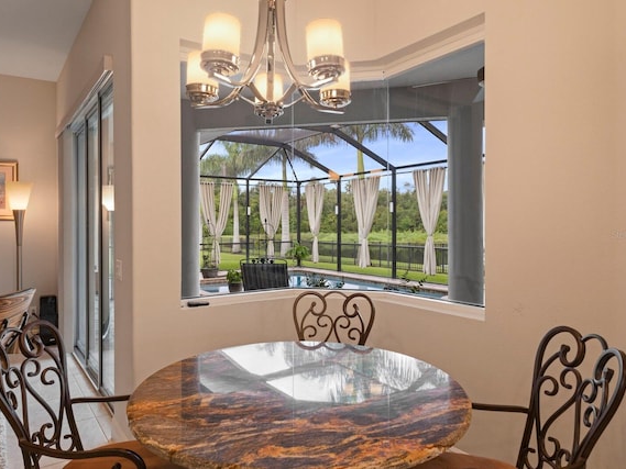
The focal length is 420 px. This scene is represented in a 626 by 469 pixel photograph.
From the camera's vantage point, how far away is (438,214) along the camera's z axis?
2.83 m

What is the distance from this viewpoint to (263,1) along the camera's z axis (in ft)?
5.59

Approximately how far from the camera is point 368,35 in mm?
2914

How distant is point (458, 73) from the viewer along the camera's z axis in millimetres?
2622

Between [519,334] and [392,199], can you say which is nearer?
[519,334]

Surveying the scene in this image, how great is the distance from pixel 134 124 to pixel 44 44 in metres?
2.56

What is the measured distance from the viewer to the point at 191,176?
8.79 feet

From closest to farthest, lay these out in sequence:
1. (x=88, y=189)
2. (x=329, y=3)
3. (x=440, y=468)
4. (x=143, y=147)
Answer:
(x=440, y=468)
(x=143, y=147)
(x=329, y=3)
(x=88, y=189)

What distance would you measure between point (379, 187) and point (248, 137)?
1000 mm

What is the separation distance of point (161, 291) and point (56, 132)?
3.47 meters

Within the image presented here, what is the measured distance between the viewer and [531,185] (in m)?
2.10

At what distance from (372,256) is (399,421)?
1883mm

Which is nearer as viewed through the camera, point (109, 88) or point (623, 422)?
point (623, 422)

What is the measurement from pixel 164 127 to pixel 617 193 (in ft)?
7.47

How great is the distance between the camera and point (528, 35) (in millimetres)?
2089

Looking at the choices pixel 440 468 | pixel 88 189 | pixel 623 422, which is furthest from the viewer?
pixel 88 189

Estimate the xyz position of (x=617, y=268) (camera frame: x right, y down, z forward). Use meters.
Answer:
(1.34, 0.15, 1.90)

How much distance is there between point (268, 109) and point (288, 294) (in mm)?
1479

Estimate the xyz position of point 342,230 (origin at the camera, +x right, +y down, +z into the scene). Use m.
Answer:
(0.22, -0.03, 3.14)

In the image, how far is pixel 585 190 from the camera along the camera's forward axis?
1.94 meters

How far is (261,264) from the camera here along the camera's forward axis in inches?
120

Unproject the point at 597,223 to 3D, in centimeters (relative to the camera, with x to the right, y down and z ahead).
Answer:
(127, -5, 192)
